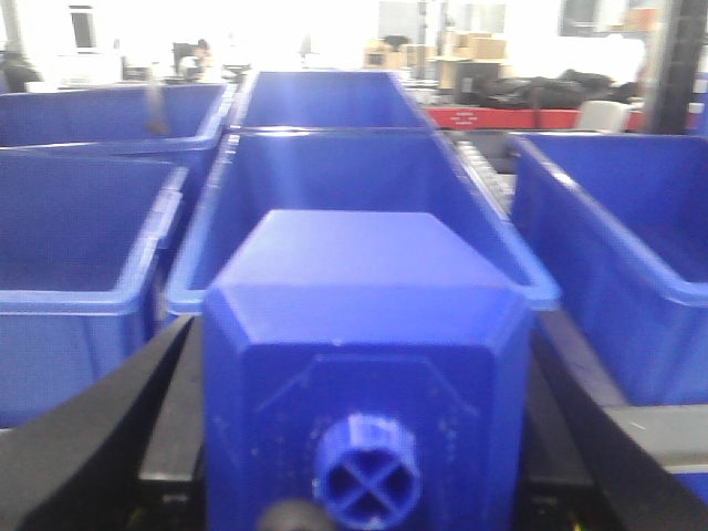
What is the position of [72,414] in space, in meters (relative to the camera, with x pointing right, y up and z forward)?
(-0.038, -0.024, 0.077)

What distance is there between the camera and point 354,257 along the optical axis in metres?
0.096

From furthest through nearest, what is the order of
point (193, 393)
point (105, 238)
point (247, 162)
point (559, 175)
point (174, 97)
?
1. point (174, 97)
2. point (247, 162)
3. point (105, 238)
4. point (559, 175)
5. point (193, 393)

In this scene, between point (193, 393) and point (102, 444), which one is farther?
point (193, 393)

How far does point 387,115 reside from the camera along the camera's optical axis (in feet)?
4.090

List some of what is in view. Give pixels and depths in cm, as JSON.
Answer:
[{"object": "long bin", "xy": [355, 178], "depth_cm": 89.1}]

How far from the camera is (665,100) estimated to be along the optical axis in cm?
124.6

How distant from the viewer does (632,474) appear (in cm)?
7.2

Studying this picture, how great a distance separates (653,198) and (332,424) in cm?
105.3

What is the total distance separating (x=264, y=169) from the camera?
87.6 cm

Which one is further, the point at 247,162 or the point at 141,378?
the point at 247,162

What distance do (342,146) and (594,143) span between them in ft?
1.374

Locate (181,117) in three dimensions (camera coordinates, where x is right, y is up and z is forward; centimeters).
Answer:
(-31.3, 24.2, 106.5)

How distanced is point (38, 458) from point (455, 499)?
0.176 ft

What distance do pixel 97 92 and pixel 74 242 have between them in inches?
16.54

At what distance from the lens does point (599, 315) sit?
1.991 ft

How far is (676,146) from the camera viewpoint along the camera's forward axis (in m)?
0.926

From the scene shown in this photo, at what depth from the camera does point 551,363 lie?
0.328 ft
